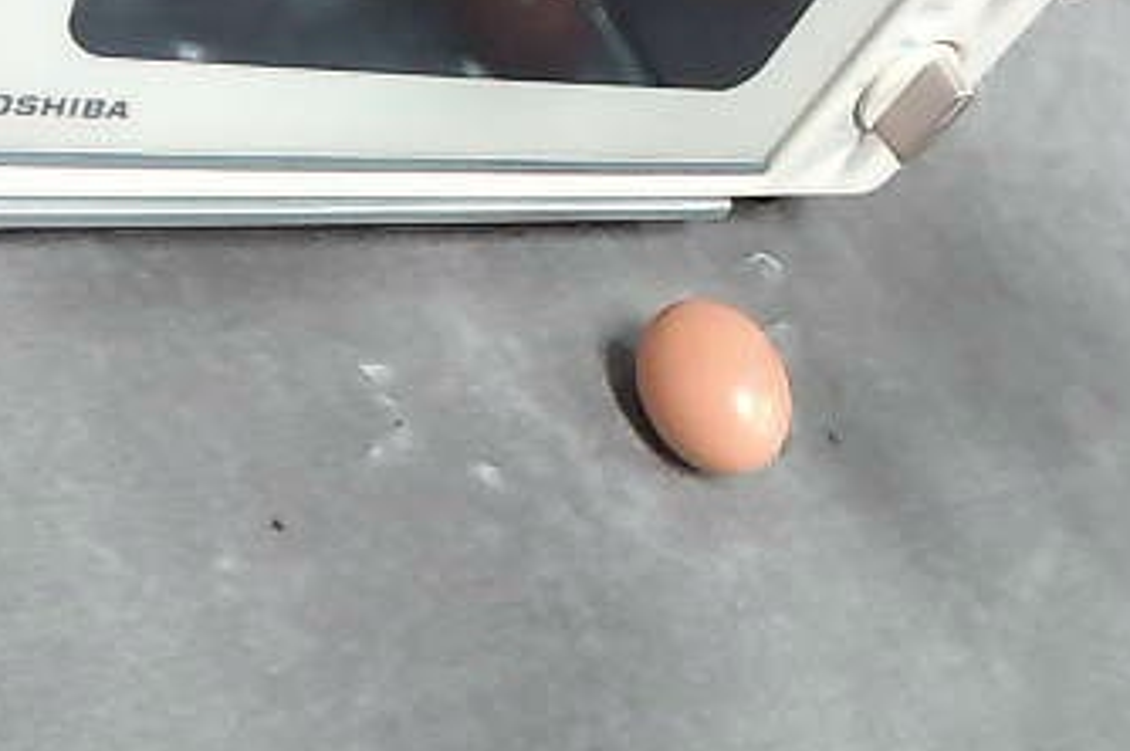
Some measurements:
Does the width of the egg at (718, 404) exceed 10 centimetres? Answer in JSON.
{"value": false}

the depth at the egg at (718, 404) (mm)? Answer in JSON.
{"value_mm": 466}

